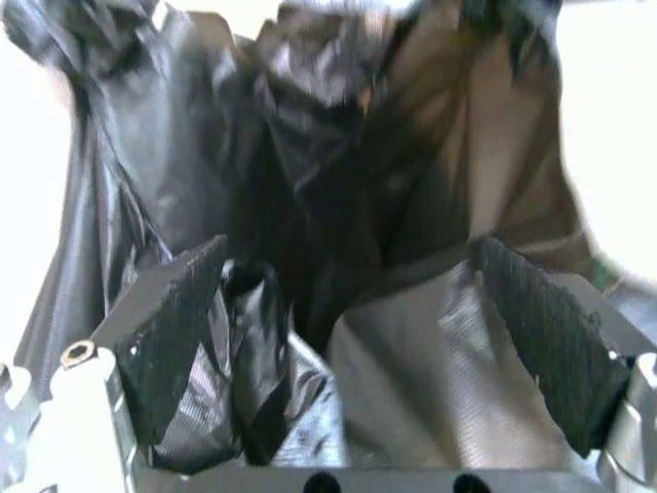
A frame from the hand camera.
Q1. what is distance of the surface at 34,219 to the camera
I need it in centimetres. Roughly is fine.
A1. 22 cm

Q2. Find the distance between the surface at 34,219 and the surface at 22,76. I need it in centimetres. Roughly is fine.
A2. 7 cm

Q3. How far off is the surface at 56,153 from whoever took this picture (centimetres)? Roughly is fine.
A3. 22 cm

Q4. Give the 3D distance separating the surface at 38,216 and the surface at 36,92. I need it in centimetres. Roughly is fine.
A4. 6 cm

Q5. Is the surface at 38,216 more than 53 cm from where the picture was taken?
A5. no

Q6. How far is the surface at 38,138 away from the surface at 56,153 (centimetres)? Roughly is fine.
A6. 1 cm

Q7. So is the surface at 38,138 further from the camera than 9.5 cm, would you say?
A7. yes

